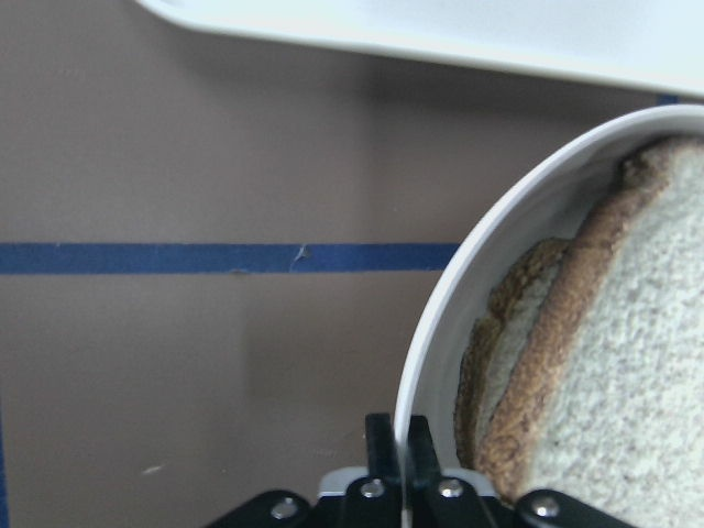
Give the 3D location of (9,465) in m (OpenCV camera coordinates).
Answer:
(-0.125, 0.073, 0.181)

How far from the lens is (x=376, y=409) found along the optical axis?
0.210 m

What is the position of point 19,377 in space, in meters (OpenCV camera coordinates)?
(-0.119, 0.040, 0.178)

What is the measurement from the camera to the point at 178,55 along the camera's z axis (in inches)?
6.84

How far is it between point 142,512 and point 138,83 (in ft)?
0.519

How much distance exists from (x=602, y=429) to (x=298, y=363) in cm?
12.5

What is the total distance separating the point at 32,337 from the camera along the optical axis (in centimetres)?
17.7

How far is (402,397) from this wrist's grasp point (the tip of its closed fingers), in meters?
0.016

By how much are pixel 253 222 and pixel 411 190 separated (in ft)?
0.205

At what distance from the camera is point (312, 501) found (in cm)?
20.9

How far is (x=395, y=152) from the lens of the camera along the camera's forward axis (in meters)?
0.196

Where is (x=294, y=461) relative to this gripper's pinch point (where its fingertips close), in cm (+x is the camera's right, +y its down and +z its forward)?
(-3.7, 2.1, 4.4)

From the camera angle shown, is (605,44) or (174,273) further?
(605,44)

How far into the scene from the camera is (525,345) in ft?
0.684

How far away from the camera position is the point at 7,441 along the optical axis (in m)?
0.180

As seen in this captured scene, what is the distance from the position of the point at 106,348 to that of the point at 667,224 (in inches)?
8.75

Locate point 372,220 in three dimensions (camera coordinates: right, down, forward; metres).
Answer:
(0.006, -0.017, 0.198)

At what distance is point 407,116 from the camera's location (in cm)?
19.5

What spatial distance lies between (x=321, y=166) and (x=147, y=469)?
0.433ft

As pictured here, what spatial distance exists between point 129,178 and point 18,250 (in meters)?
0.044

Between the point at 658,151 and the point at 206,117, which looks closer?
the point at 206,117

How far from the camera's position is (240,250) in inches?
7.41

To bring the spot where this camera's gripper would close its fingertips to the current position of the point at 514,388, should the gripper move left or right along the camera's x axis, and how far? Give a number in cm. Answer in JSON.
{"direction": "right", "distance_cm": 5.1}

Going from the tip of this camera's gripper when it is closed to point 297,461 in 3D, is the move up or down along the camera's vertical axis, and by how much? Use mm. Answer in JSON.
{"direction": "down", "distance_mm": 22}
